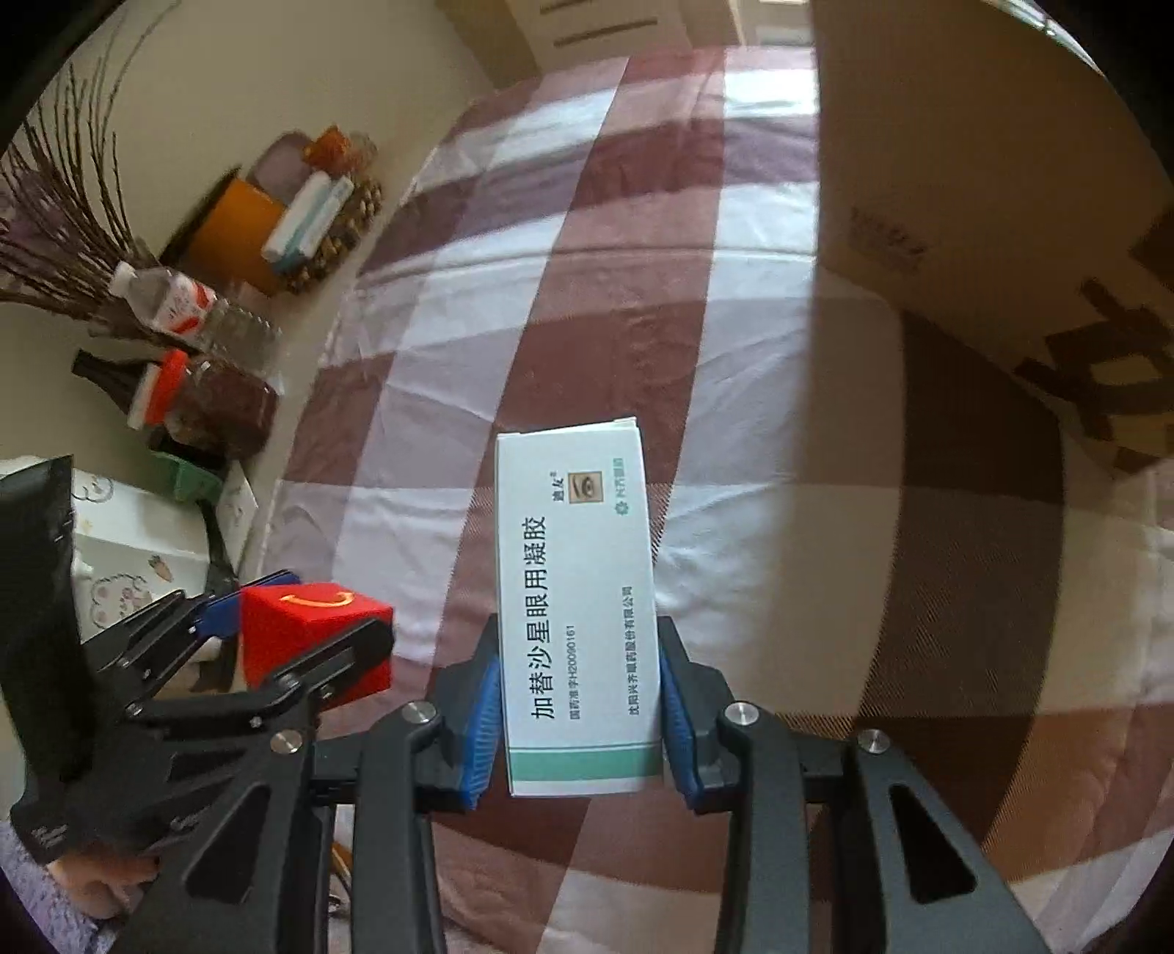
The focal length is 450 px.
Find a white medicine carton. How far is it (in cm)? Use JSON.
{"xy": [577, 607], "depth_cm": 10.2}
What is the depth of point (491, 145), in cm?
33.5
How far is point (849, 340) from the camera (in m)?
0.184
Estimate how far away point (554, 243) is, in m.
0.267
